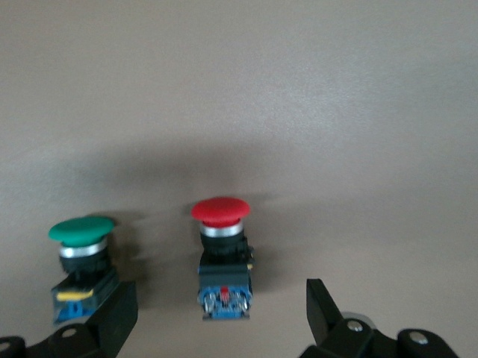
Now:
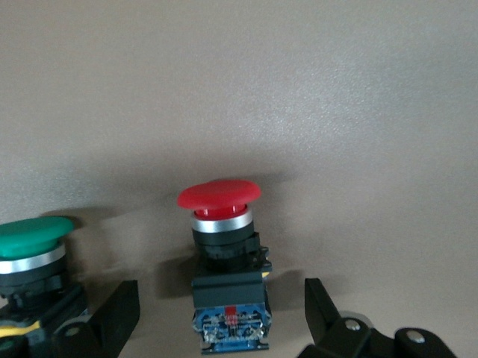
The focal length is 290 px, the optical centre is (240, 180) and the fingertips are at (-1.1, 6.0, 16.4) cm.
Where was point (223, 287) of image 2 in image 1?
[220, 273]
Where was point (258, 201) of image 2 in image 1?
[248, 214]
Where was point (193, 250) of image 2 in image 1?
[199, 246]
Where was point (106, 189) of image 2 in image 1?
[137, 198]
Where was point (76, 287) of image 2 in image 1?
[113, 269]
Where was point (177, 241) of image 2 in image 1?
[187, 238]
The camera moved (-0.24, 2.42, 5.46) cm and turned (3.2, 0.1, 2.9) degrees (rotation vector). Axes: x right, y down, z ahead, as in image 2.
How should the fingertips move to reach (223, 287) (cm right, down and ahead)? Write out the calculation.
Match in image 1: (220, 273)
Lens distortion: small
With the camera's turn undone = (220, 273) rotated by (-3.2, -0.1, -2.9) degrees = (224, 292)
Shift in y = 292 - 287 = 5 px, too small to triangulate
Depth by eye ~ 13.5 cm
Right of the camera = (x - centre x) * depth / focal length = (223 - 240) * 13.5 / 290 = -0.8 cm
Down from the camera = (y - centre y) * depth / focal length = (287 - 180) * 13.5 / 290 = 5.0 cm
From the fingertips = (right, down, depth) - fingertips = (-0.8, 5.0, 13.5) - (-1.1, 6.0, 16.4) = (0.3, -1.0, -2.9) cm
Would closing now pinch that exact spot? maybe
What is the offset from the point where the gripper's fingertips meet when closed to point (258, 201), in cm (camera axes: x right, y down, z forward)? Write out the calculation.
Match in image 1: (248, 214)
Lens distortion: small
With the camera's turn undone = (248, 214) rotated by (-3.2, -0.1, -2.9) degrees = (250, 230)
Shift in y = 230 - 201 = 29 px
Pixels from centre = 230 - 180 = 50 px
Depth = (focal length * move down - pixels from centre * move ahead) / shift = (290 * 2.42 - 50 * 5.46) / 29 = (701.8 - 273) / 29 = 428.8 / 29 = 14.8 cm
Right of the camera = (x - centre x) * depth / focal length = (258 - 240) * 14.8 / 290 = 0.9 cm
Down from the camera = (y - centre y) * depth / focal length = (201 - 180) * 14.8 / 290 = 1.1 cm
From the fingertips = (right, down, depth) - fingertips = (0.9, 1.1, 14.8) - (-1.1, 6.0, 16.4) = (2.0, -4.9, -1.6) cm
Would closing now pinch that exact spot? no
